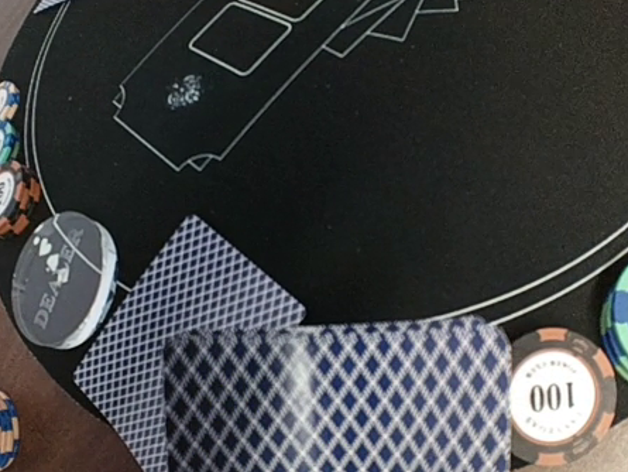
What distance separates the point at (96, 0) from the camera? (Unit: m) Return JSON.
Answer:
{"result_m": 0.266}
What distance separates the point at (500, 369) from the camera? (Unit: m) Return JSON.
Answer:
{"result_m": 0.065}
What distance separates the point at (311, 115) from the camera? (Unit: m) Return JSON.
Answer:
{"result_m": 0.182}
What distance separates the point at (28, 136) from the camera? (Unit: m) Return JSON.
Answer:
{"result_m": 0.238}
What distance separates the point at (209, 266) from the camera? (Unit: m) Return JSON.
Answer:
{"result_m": 0.171}
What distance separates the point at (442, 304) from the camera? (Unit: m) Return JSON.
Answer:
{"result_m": 0.144}
